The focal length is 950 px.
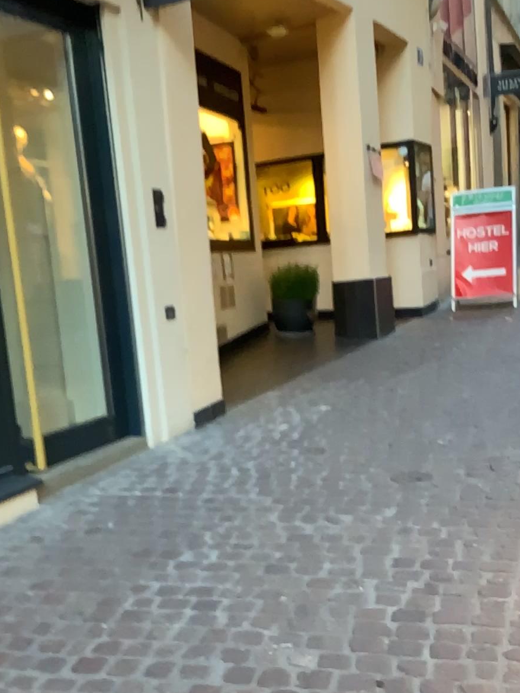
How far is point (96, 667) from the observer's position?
262 cm

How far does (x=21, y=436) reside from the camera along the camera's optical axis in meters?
4.19

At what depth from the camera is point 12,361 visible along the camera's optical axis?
4.12 metres

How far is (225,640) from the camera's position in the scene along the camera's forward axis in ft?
8.94

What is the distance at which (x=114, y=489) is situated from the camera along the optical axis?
4286 millimetres

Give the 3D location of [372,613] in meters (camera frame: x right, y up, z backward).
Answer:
(0.34, -0.81, -2.84)

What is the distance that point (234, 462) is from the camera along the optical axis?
4532 mm

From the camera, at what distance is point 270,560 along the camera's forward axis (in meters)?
3.32

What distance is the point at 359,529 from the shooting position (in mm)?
3572

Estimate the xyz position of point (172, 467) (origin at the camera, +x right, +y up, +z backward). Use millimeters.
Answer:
(-423, -586, -4551)

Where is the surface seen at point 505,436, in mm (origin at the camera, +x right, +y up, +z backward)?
(1230, -452, -4772)

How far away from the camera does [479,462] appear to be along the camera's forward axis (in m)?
4.33
